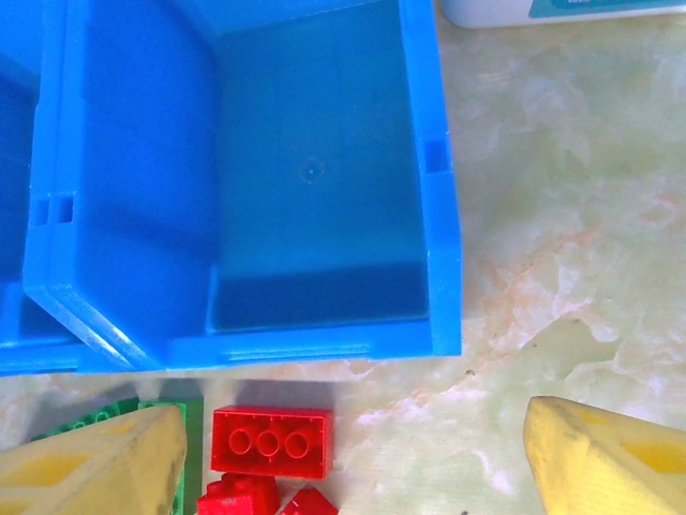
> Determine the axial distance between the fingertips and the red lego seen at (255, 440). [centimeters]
9.3 cm.
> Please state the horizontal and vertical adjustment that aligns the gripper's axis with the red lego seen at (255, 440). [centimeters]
Left: 5.1 cm / down: 11.1 cm.
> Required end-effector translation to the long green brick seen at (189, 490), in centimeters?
Left: 9.1 cm / down: 14.5 cm / forward: 8.8 cm.
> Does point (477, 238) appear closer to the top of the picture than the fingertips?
Yes.
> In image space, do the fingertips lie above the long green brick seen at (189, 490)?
Yes.
